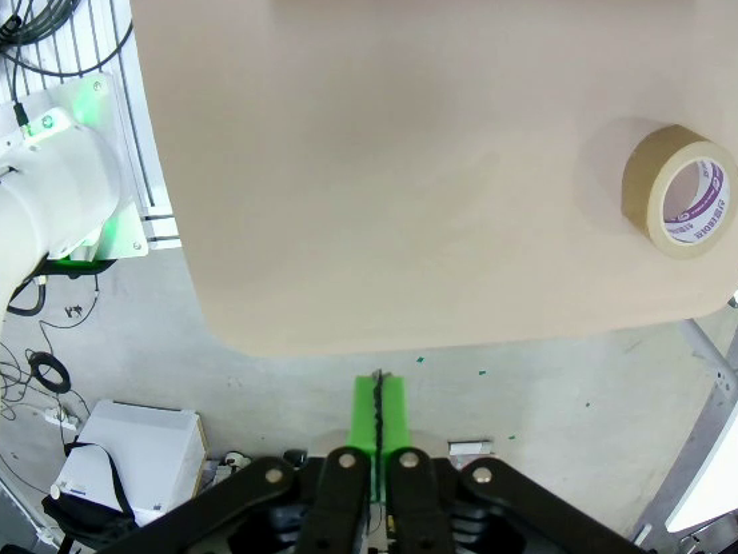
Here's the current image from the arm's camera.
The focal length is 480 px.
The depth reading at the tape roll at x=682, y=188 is 38.3 cm.
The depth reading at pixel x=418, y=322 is 45.4 cm.
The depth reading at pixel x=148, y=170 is 52.5 cm.
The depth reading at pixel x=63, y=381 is 172.7 cm.
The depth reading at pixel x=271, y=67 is 33.7 cm.
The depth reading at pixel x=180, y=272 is 147.0 cm.
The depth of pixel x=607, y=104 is 34.8 cm.
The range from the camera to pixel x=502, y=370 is 165.6 cm.
